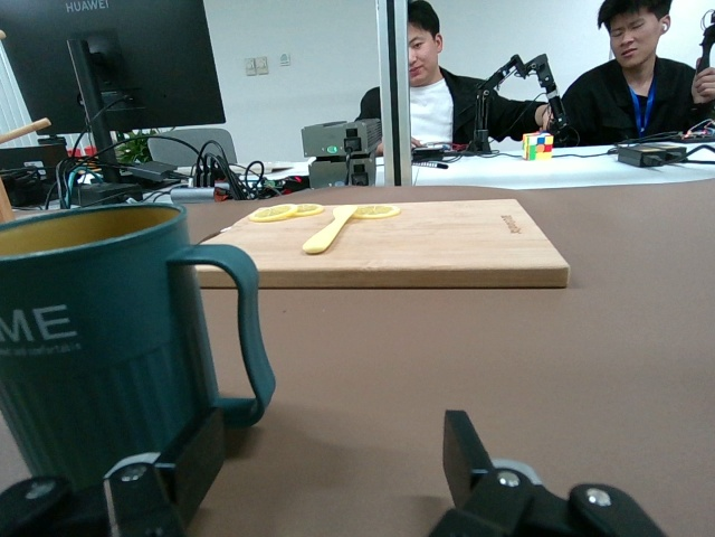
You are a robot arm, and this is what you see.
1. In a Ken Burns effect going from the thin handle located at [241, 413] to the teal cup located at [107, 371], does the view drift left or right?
Left
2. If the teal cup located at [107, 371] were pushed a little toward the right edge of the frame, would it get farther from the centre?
No
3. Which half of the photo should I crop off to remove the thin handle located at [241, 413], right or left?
Left
